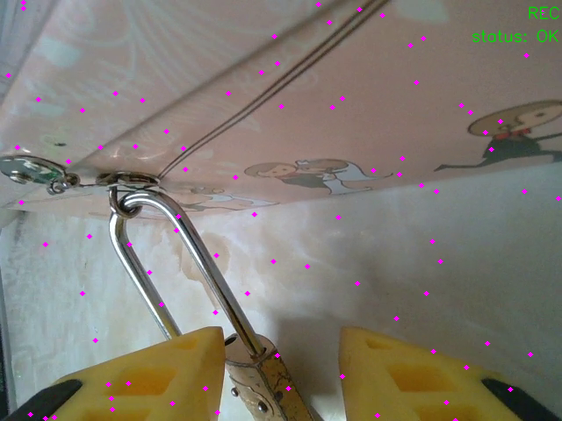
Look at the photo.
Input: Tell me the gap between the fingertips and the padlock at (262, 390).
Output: 1.4cm.
